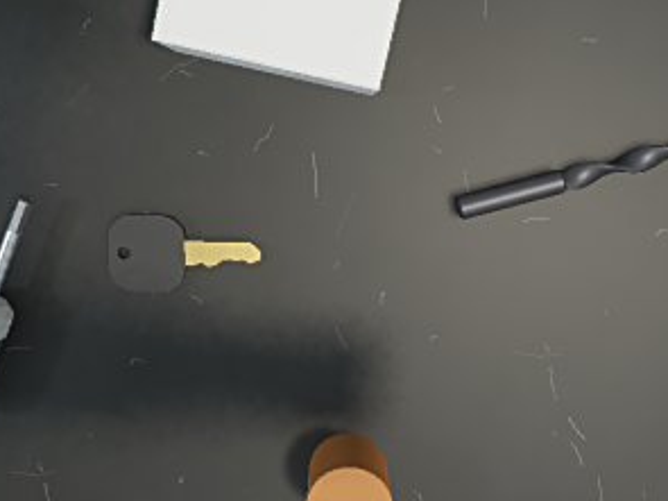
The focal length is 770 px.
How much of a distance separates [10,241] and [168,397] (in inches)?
2.76

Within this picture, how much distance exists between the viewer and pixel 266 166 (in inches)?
9.36

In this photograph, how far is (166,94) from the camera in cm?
23.4

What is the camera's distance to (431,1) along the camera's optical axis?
0.756 ft

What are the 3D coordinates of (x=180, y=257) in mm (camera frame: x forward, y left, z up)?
(238, 48, -2)

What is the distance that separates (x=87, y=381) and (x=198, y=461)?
0.146 ft

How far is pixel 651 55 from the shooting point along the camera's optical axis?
23.3 cm

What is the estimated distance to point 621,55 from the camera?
0.233 metres

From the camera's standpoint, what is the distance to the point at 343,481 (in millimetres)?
227

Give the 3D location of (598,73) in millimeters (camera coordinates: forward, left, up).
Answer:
(234, -79, 53)

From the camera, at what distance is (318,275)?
24.3 cm

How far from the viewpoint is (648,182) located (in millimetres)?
239

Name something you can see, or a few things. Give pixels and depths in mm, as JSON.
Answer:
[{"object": "key", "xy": [164, 252], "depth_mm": 238}, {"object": "cylinder", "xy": [349, 493], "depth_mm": 227}]
